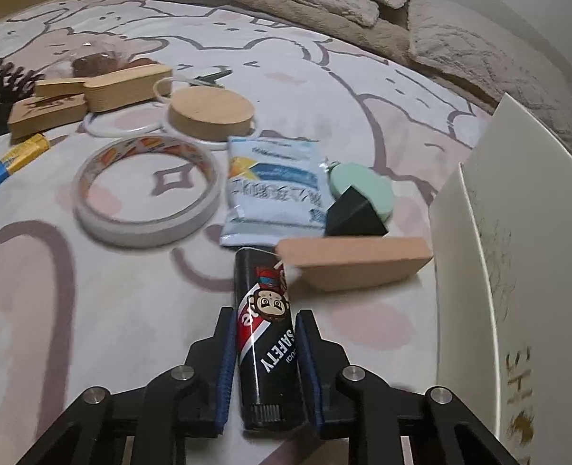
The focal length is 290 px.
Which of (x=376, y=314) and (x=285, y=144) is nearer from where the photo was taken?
(x=376, y=314)

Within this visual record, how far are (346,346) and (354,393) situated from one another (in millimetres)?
58

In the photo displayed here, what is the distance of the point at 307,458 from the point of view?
0.289 feet

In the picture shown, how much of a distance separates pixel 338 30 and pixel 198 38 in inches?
14.58

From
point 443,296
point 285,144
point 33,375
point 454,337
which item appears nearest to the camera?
point 33,375

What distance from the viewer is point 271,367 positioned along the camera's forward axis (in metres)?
0.10

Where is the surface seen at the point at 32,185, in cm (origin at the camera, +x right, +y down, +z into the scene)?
(-16.0, -3.2, 13.3)

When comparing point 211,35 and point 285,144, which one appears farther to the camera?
point 211,35

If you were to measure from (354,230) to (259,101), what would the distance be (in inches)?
6.56

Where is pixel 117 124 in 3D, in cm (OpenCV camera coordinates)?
(-12.9, -8.6, 19.1)

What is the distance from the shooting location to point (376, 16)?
0.58 m

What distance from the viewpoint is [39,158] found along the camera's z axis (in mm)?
150

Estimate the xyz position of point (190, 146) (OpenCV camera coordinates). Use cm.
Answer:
(-6.1, -5.6, 17.6)

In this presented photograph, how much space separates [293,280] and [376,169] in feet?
0.44

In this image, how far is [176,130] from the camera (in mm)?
189

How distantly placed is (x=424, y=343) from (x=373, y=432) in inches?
3.88

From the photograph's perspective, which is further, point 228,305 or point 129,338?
point 228,305

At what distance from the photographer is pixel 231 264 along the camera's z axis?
0.452ft

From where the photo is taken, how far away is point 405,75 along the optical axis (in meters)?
0.49

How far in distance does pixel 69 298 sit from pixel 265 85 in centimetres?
26.5

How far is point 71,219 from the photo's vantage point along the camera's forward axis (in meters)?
0.13

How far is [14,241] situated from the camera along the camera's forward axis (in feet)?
0.35

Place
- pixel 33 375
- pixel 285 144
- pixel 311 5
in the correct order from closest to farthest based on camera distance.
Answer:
pixel 33 375 → pixel 285 144 → pixel 311 5
